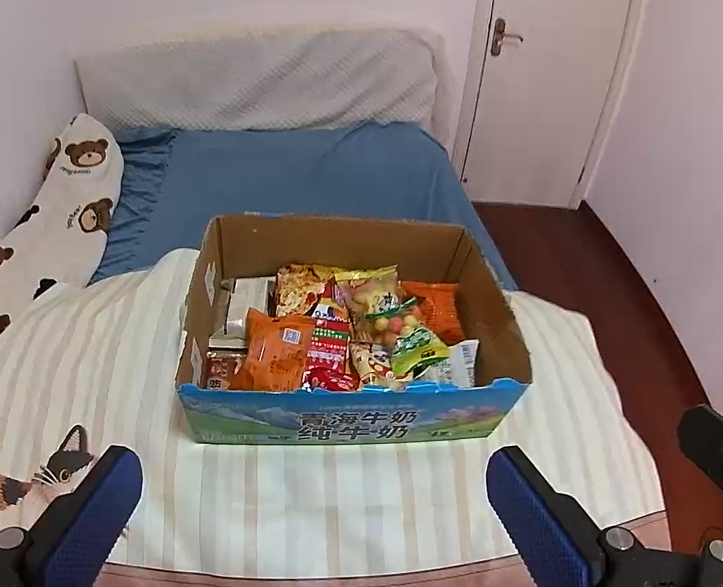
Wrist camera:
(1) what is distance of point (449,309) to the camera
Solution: about 519 mm
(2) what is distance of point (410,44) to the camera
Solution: about 1514 mm
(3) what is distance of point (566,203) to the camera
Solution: about 2303 mm
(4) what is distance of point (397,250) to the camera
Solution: about 556 mm
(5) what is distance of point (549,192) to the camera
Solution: about 2235 mm
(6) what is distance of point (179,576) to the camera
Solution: about 305 mm
